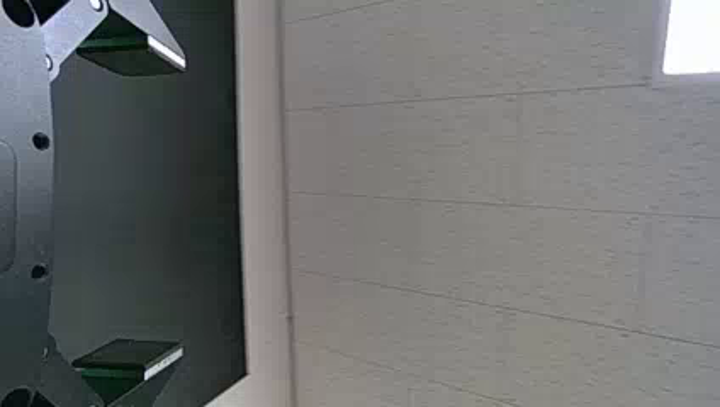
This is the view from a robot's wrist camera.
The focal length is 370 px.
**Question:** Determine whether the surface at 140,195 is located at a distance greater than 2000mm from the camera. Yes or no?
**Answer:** No

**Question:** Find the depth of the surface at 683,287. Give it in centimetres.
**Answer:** Depth: 83.6cm.

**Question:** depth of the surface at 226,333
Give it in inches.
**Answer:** Approximately 44.3in.

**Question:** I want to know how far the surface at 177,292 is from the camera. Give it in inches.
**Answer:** Somewhere near 37.9in.

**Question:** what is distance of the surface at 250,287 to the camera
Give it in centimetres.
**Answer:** It's 123.6cm away.

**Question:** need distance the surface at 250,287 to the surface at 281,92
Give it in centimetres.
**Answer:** Roughly 69.0cm in a straight line.

